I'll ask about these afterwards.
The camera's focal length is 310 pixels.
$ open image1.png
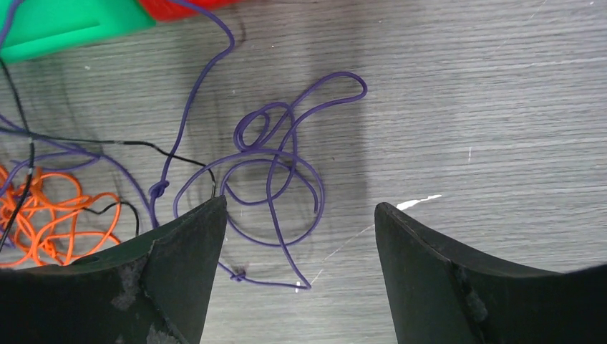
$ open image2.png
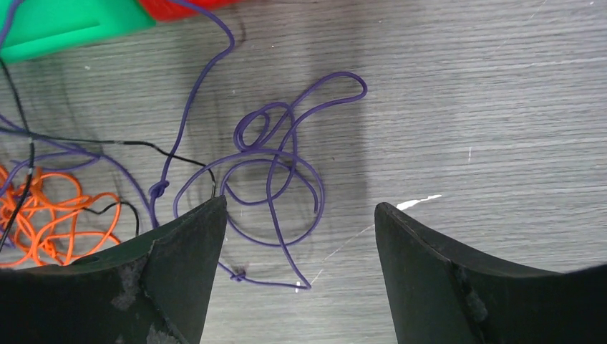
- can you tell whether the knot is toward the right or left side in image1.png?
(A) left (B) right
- (A) left
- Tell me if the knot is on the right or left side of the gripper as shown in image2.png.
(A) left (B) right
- (A) left
